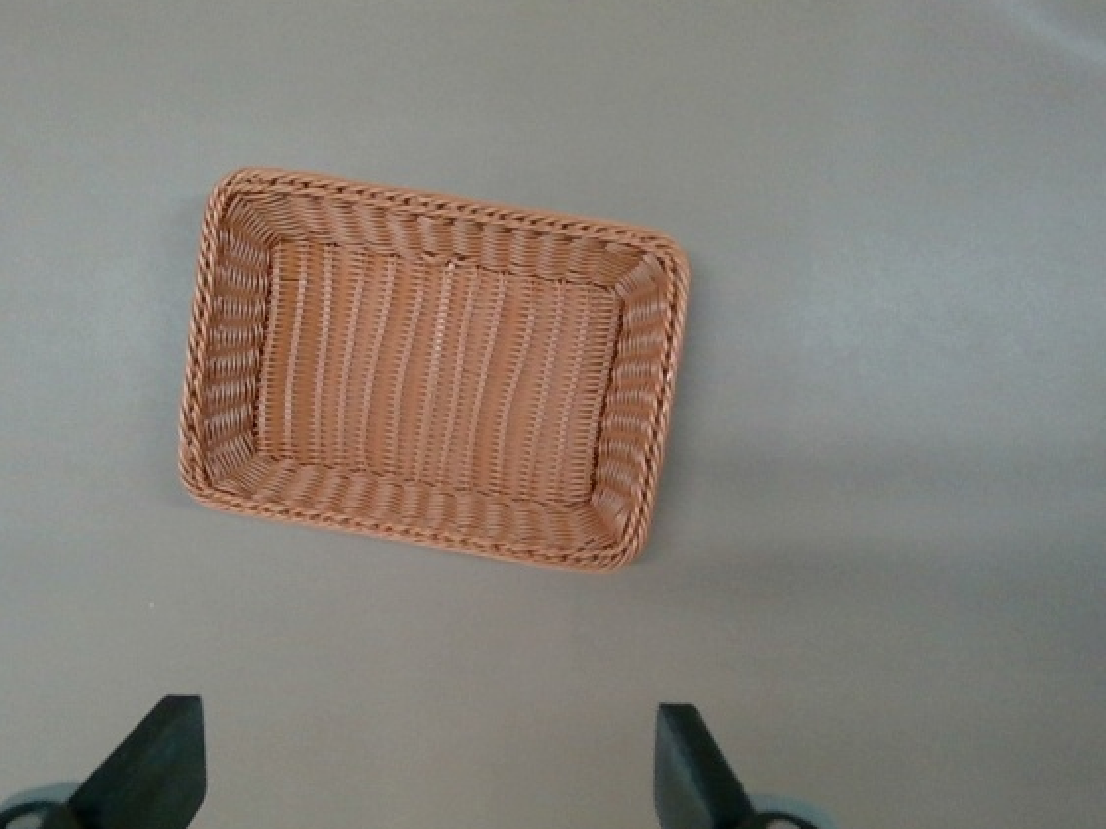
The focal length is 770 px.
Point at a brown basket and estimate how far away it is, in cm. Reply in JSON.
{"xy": [430, 368], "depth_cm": 60.3}
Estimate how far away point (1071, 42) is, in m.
0.564
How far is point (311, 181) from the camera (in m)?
0.536
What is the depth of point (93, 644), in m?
0.633
